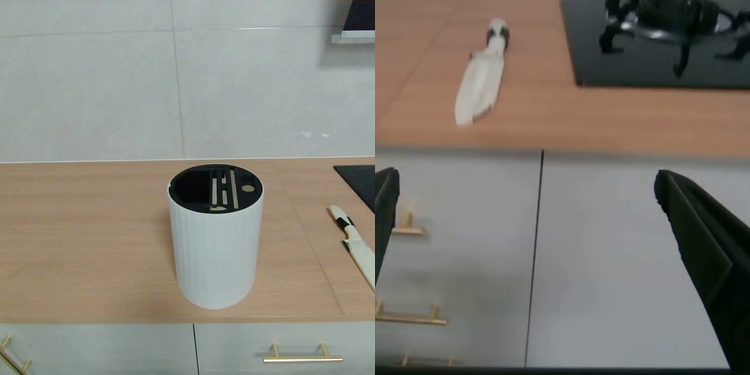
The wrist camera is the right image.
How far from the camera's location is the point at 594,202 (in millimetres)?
370

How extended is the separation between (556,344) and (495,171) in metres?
0.453

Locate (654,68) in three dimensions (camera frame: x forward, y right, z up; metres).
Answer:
(0.410, 0.103, 0.137)

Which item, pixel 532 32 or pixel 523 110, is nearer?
pixel 523 110

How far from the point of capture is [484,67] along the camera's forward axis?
14.10 inches

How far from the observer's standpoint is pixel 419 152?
0.303m

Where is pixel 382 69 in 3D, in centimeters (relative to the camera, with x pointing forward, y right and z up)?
(37.9, -21.6, 14.4)

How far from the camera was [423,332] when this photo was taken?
61.5cm

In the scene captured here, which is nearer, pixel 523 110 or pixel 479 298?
pixel 523 110

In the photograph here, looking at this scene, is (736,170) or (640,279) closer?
(736,170)

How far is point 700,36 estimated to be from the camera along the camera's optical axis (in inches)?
19.76

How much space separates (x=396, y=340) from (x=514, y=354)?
0.243 meters

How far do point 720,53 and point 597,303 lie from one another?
38.3 cm

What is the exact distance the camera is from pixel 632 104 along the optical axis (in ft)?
1.133

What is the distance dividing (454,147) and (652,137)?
0.172 meters

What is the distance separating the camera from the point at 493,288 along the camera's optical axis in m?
0.498

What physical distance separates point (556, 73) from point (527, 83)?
0.145 ft

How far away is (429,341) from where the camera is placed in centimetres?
64.4

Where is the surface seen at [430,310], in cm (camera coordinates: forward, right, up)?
(54.7, -22.4, -21.0)

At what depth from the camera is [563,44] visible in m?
0.468

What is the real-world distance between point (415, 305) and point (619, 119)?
45.0 centimetres
